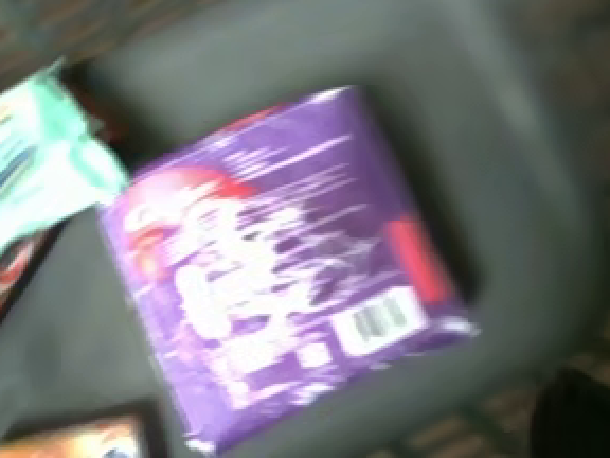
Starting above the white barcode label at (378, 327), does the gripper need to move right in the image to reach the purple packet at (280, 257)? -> No.
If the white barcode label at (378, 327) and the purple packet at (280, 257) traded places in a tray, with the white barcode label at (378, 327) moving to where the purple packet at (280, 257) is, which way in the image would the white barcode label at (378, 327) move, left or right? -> Left.
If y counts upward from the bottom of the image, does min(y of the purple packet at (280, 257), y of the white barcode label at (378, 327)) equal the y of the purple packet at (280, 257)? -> No.
